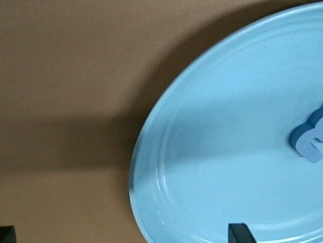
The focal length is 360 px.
gripper move toward the blue plate at (238, 181): right 68 mm, up 2 mm, forward 58 mm
